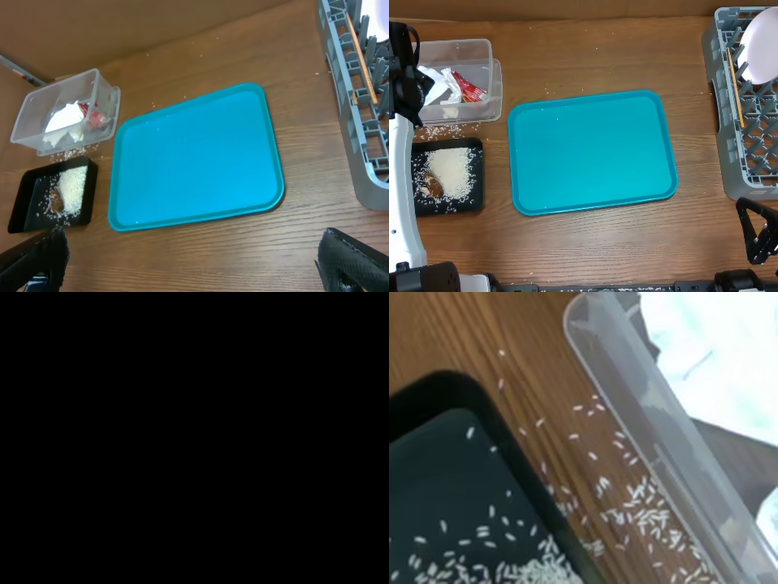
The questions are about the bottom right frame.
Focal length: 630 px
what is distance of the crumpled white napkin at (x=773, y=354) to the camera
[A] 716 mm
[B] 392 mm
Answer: B
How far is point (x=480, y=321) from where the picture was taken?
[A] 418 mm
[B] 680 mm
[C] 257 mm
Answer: A
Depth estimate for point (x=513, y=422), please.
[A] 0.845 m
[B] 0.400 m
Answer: B
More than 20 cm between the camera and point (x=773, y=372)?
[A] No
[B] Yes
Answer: B
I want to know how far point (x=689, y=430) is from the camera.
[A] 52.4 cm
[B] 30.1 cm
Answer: B
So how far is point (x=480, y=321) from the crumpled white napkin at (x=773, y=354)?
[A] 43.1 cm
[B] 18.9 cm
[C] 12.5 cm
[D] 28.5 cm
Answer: B
